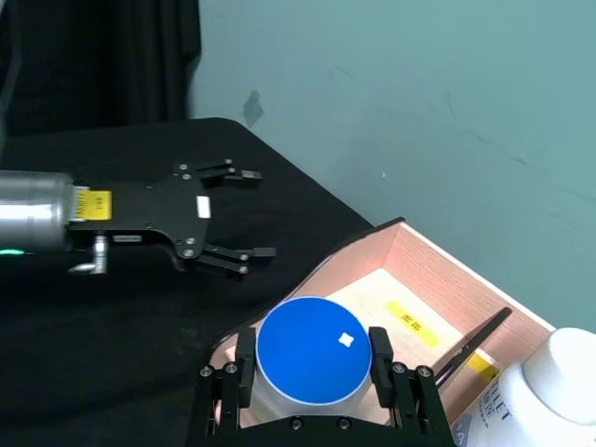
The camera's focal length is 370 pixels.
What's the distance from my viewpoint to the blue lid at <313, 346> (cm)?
14.9
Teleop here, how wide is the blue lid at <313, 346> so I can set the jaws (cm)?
4.6
